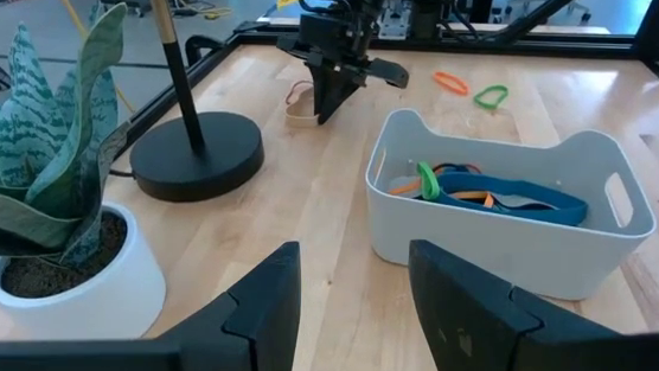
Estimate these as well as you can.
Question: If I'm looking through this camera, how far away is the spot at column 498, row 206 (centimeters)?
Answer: 35.6cm

